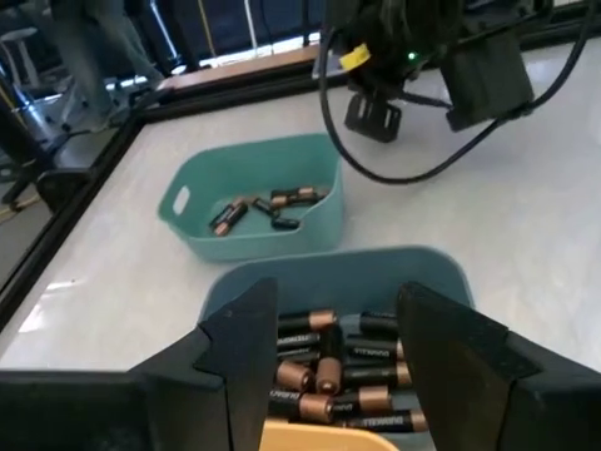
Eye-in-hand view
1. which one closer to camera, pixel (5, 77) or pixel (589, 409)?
Pixel (589, 409).
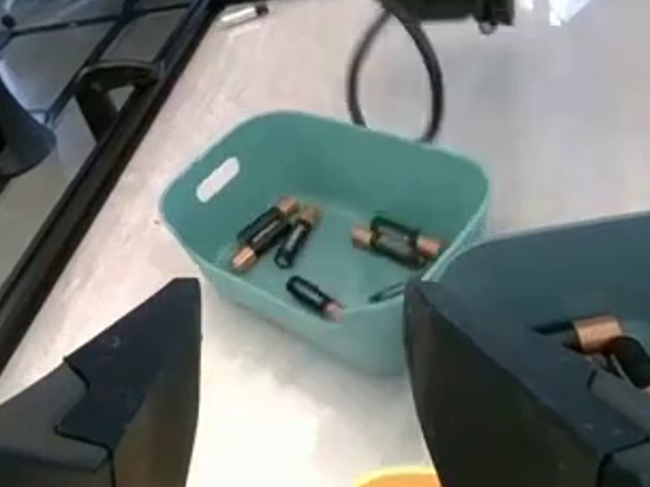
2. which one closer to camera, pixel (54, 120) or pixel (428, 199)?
Pixel (428, 199).
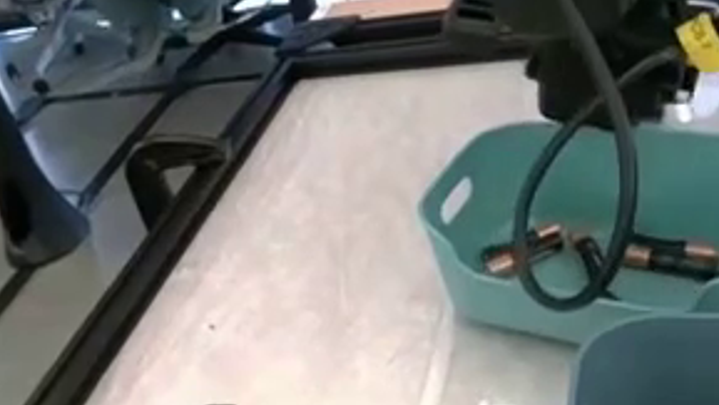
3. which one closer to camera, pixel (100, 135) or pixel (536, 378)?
Pixel (536, 378).
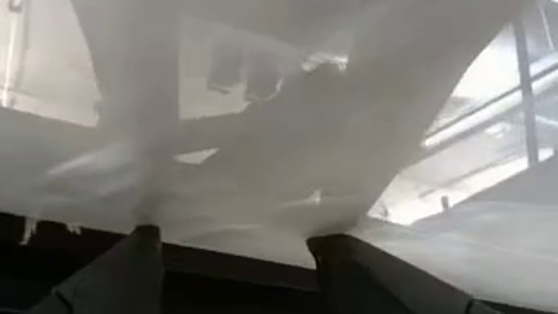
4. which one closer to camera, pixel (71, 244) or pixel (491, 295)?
Pixel (71, 244).
